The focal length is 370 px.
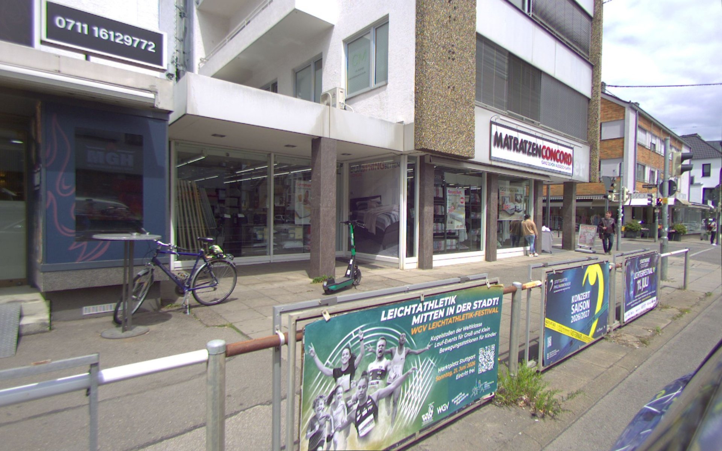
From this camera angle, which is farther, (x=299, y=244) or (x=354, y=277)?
(x=299, y=244)

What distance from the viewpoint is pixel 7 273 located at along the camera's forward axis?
5350mm

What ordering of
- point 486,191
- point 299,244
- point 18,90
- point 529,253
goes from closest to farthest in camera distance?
point 18,90 → point 299,244 → point 486,191 → point 529,253

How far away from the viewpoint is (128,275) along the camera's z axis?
4.77 m

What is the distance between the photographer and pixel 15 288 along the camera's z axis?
514 cm

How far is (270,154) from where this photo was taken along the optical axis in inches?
381

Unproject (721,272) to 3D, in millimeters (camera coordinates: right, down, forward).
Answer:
(10567, 1436, 10804)

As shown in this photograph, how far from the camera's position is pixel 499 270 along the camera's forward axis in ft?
31.8

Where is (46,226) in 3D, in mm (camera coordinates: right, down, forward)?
(-3705, 58, 4461)

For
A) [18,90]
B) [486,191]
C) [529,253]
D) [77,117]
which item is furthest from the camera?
[529,253]

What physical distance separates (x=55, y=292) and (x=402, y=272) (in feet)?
21.1

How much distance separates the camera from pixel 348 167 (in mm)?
11269

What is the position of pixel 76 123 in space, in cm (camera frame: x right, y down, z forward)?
(-348, -117, 466)

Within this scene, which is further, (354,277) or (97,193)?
(354,277)

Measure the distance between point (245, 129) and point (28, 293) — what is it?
4.16 m

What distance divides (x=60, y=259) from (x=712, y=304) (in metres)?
10.4

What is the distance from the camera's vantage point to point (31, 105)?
469cm

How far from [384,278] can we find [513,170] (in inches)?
257

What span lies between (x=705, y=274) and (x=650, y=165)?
1053 inches

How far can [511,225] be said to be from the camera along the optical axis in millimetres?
14669

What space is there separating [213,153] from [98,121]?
459 cm

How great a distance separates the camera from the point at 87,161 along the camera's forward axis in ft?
15.5

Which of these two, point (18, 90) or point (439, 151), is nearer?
point (18, 90)
